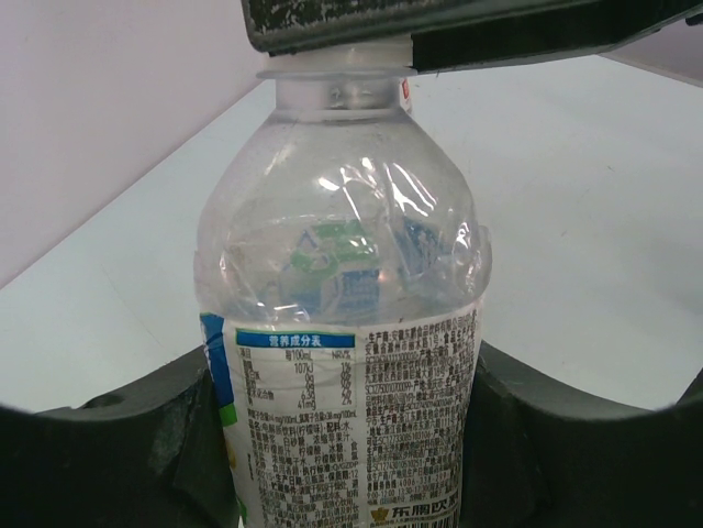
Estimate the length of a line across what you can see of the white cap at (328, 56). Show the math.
Actual size ≈ 2.9 cm
Edge pixels: (268, 57), (411, 55)
Size in the image = √((411 − 268)² + (57 − 55)²) = 143 px
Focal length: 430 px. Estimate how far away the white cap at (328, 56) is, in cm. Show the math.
Distance from the camera = focal length × actual size ÷ size in the image = 430 × 2.9 ÷ 143 = 8.7 cm
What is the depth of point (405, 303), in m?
0.085
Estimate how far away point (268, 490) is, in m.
0.092
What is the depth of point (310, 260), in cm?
8.3
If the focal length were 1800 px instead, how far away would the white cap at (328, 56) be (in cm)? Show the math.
Distance from the camera = focal length × actual size ÷ size in the image = 1800 × 2.9 ÷ 143 = 36.5 cm
